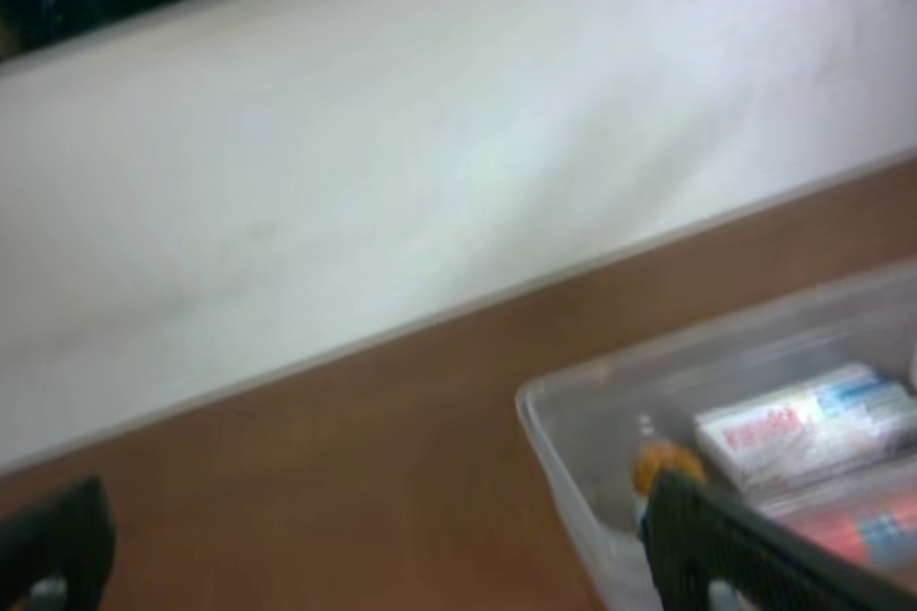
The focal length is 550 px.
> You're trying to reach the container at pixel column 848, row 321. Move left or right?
Right.
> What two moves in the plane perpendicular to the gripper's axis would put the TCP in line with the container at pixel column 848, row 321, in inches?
Right by 12.4 inches, then down by 3.9 inches.
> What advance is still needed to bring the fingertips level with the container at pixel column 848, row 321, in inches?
10.2 inches.
